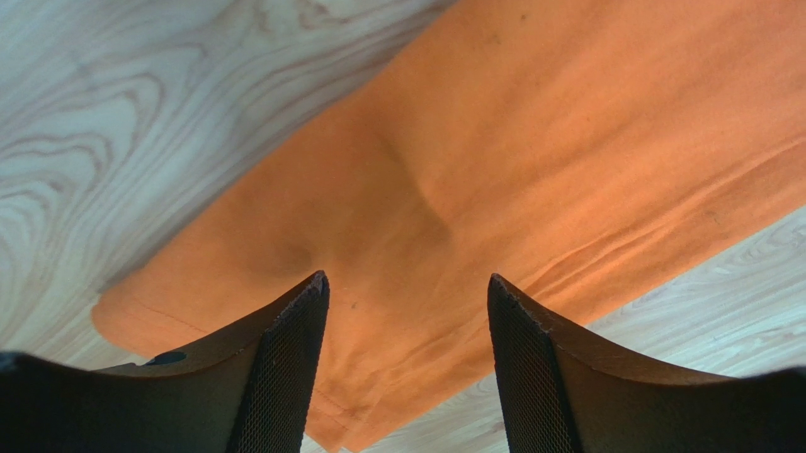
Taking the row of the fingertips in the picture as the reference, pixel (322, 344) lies below it.
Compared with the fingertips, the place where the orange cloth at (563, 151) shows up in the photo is higher.
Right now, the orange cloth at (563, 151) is 0.076 m from the gripper tips.
